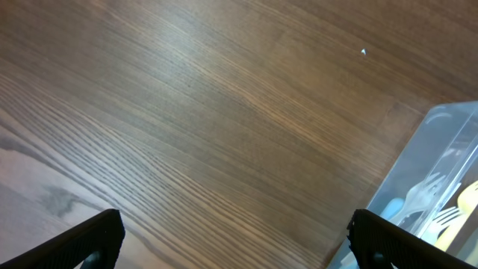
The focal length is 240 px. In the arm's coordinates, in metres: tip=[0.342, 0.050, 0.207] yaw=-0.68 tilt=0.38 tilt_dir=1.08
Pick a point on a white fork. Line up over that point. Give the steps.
White fork: pixel (449, 216)
Going straight down, the gripper lands at: (251, 147)
Error right in the image ≈ 0.254 m
Error up in the image ≈ -0.085 m
Image right, in the arm's axes = (cos(yaw), sin(yaw)) = (cos(-0.68), sin(-0.68)) = (0.778, -0.629)
Image up, in the arm's axes = (-sin(yaw), cos(yaw)) = (0.629, 0.778)
Move = error right × image right + error up × image up = 0.254 × (0.778, -0.629) + (-0.085) × (0.629, 0.778) = (0.144, -0.226) m
Goal = tip + move = (0.342, 0.050) + (0.144, -0.226) = (0.486, -0.176) m
Distance to move = √(0.144² + (-0.226)²) = 0.268 m
Already lined up (within 0.02 m)? 0.268 ≥ 0.02, so no
